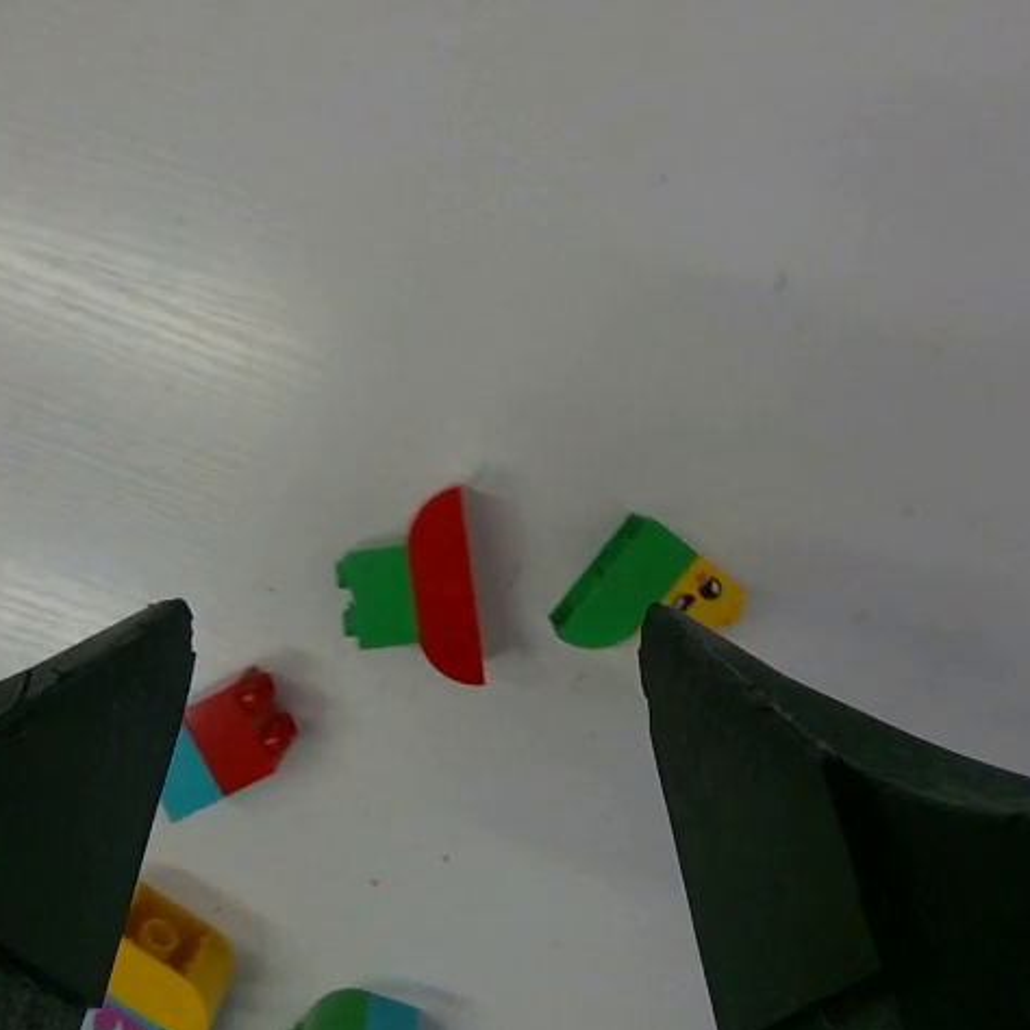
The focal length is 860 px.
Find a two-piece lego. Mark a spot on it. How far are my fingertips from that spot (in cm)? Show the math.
Where the fingertips would meet: at (412, 623), depth ≈ 14.9 cm
Two-piece lego: at (235, 737), depth ≈ 27.2 cm
Ahead = object depth - fingertip depth = 27.2 - 14.9 = 12.3 cm
Right of the fingertips ≈ -6.1 cm
Down from the fingertips ≈ 5.2 cm
Total distance = √(ahead² + right² + down²) = √(12.3² + (-6.1)² + 5.2²) = 14.7 cm
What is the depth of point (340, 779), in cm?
30.4
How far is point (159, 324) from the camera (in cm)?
29.3
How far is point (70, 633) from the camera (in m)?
0.30
